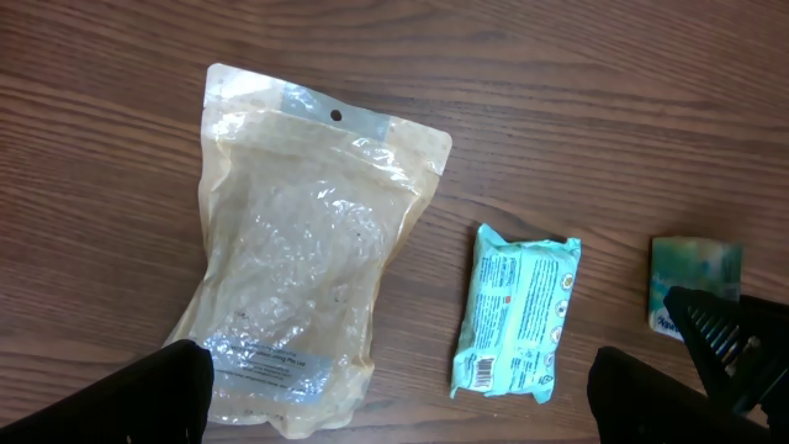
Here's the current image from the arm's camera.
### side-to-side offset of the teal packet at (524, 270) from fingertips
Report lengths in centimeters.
right by 8.9 centimeters

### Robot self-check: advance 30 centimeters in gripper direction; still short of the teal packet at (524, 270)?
no

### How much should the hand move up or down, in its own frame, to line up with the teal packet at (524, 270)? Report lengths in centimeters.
down by 7.8 centimeters

